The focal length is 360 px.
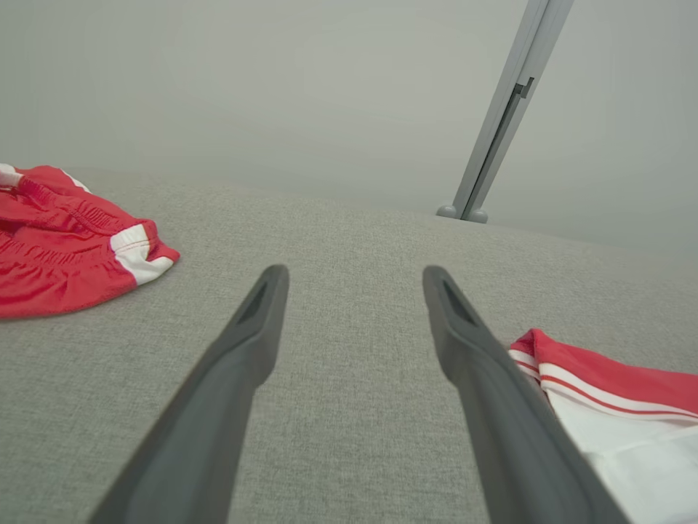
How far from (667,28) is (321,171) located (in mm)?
625

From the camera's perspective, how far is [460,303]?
87mm

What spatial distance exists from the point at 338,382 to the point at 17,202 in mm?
303

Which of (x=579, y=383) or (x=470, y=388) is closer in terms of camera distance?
(x=470, y=388)

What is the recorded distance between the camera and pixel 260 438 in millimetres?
194

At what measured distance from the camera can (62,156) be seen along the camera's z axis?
0.721m

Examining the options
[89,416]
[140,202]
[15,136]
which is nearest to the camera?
[89,416]

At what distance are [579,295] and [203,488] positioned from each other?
1.218 ft

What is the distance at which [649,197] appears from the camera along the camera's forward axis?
677 millimetres

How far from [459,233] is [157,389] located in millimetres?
326

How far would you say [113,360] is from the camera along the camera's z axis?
0.714 ft

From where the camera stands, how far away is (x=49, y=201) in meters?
0.316

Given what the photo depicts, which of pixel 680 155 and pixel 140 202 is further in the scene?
pixel 680 155

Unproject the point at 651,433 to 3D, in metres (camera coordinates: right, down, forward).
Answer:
(0.184, 0.105, 0.203)

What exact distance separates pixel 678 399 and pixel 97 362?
14.93 inches

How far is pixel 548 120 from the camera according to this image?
2.002 feet

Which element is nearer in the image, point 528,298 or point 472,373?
point 472,373

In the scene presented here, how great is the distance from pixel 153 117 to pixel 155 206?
40.6 centimetres

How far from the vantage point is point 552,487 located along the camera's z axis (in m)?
0.051

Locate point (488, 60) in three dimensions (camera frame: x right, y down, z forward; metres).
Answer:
(0.228, -0.331, 0.552)

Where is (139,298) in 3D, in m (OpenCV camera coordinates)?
(-0.147, 0.026, 0.256)

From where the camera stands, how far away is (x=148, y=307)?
0.822 ft

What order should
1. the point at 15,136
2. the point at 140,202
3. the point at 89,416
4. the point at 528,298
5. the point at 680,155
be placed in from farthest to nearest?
1. the point at 15,136
2. the point at 680,155
3. the point at 140,202
4. the point at 528,298
5. the point at 89,416
